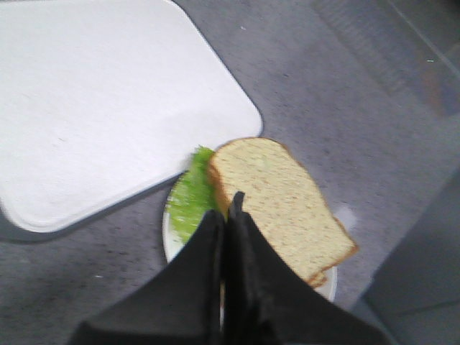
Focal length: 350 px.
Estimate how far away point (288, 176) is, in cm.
35.0
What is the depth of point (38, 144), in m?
0.316
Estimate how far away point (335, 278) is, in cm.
36.8
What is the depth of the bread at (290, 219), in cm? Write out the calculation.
Actual size ≈ 14.8 cm
Edges: (222, 146), (333, 265)
Size in the image = √((333 − 222)² + (265 − 146)²) = 163 px
Distance = focal length × actual size ÷ size in the image = 350 × 14.8 ÷ 163 = 31.8 cm
